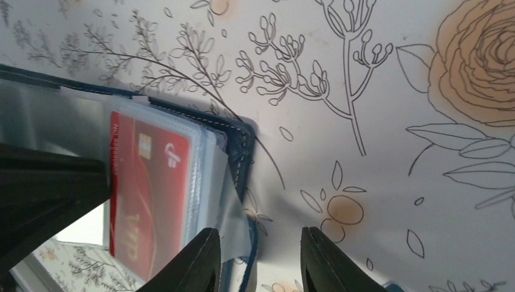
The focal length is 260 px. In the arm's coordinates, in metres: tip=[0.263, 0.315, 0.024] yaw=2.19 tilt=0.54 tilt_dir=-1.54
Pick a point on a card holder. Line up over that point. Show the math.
Card holder: pixel (238, 131)
Where the gripper would land: (280, 225)
Error right in the picture ~ -0.018 m
Error up in the picture ~ 0.039 m
Picture right, in the arm's axes = (cos(yaw), sin(yaw)) = (cos(2.19), sin(2.19)) = (-0.580, 0.814)
Picture up, in the arm's axes = (-sin(yaw), cos(yaw)) = (-0.814, -0.580)
Move = error right * picture right + error up * picture up = -0.018 * (-0.580, 0.814) + 0.039 * (-0.814, -0.580) = (-0.021, -0.037) m
Target = tip + move = (0.263, 0.315) + (-0.021, -0.037) = (0.242, 0.278) m
Distance to move = sqrt((-0.021)**2 + (-0.037)**2) = 0.043 m
Lined up before the move (within 0.02 m)? 0.043 >= 0.02, so no
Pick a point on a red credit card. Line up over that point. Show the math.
Red credit card: pixel (149, 148)
Where the gripper would land: (280, 225)
Error right in the picture ~ -0.058 m
Error up in the picture ~ 0.030 m
Picture right, in the arm's axes = (cos(yaw), sin(yaw)) = (cos(2.19), sin(2.19)) = (-0.580, 0.814)
Picture up, in the arm's axes = (-sin(yaw), cos(yaw)) = (-0.814, -0.580)
Move = error right * picture right + error up * picture up = -0.058 * (-0.580, 0.814) + 0.030 * (-0.814, -0.580) = (0.009, -0.065) m
Target = tip + move = (0.263, 0.315) + (0.009, -0.065) = (0.272, 0.250) m
Distance to move = sqrt(0.009**2 + (-0.065)**2) = 0.066 m
Lined up before the move (within 0.02 m)? 0.066 >= 0.02, so no
